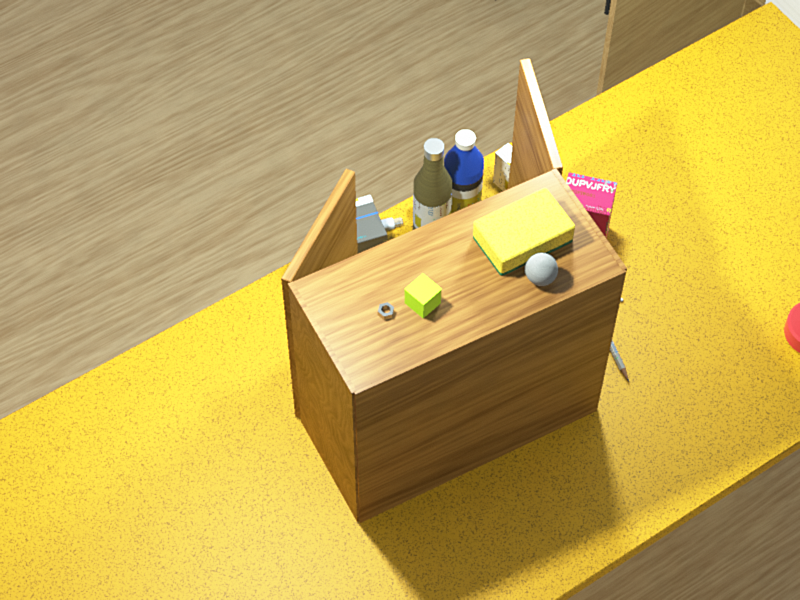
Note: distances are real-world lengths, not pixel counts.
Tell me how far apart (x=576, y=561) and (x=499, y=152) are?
0.685 metres

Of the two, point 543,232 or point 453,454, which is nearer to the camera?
point 543,232

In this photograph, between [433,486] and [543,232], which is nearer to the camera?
[543,232]

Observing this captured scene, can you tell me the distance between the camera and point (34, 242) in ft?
11.731

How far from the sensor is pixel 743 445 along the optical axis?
99.79 inches

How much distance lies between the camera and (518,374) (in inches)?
91.71

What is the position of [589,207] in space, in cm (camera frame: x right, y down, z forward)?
(29.2, -14.3, 261.7)

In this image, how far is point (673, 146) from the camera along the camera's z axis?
2.836 m

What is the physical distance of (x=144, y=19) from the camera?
3.911 metres

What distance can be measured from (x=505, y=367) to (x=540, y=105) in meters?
0.383

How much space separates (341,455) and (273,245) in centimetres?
126.4

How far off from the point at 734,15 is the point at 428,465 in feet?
5.716

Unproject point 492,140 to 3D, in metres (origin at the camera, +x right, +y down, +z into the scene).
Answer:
(0.203, -0.350, 3.726)

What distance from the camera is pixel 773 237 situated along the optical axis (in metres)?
2.737

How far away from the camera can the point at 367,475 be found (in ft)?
7.703

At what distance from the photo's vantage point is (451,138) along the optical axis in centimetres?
372.8

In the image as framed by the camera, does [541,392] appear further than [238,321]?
No

